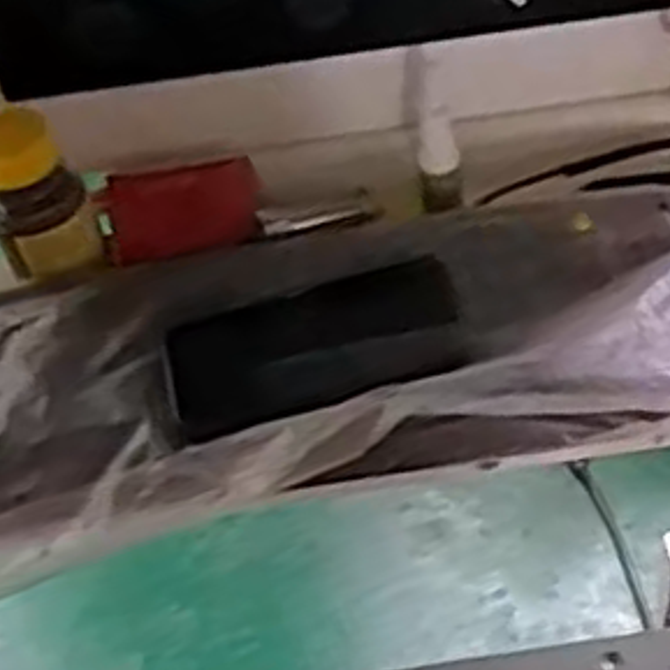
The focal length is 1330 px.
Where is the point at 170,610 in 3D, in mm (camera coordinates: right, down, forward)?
(-230, 387, 1863)

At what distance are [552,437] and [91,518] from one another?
230mm

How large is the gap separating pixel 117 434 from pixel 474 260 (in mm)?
214

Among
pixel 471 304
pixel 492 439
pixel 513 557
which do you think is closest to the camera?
pixel 492 439

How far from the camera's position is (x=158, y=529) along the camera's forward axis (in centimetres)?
65.0

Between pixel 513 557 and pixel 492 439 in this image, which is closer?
pixel 492 439

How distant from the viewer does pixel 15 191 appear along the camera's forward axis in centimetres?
73.5

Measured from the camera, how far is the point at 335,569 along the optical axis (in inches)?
74.25

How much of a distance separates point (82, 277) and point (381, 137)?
0.197 metres

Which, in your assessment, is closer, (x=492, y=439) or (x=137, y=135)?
(x=492, y=439)

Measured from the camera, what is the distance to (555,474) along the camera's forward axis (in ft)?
6.292

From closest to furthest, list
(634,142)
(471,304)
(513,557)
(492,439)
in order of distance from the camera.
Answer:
(492,439)
(471,304)
(634,142)
(513,557)

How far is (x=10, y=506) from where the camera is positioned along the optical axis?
2.169 ft

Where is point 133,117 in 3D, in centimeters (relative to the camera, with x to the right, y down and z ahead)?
(-11.7, -12.6, 80.2)

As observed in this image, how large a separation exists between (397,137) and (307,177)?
6.3 cm

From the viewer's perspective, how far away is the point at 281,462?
642mm

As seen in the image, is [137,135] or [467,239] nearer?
[467,239]

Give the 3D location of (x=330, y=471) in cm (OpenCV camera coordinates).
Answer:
(-0.2, 6.8, 65.5)

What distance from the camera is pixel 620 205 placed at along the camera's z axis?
29.38 inches

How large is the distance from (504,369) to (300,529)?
4.144 feet

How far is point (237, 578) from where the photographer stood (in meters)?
1.870

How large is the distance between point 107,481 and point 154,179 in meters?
0.209

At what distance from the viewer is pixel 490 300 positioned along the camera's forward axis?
71.5 cm
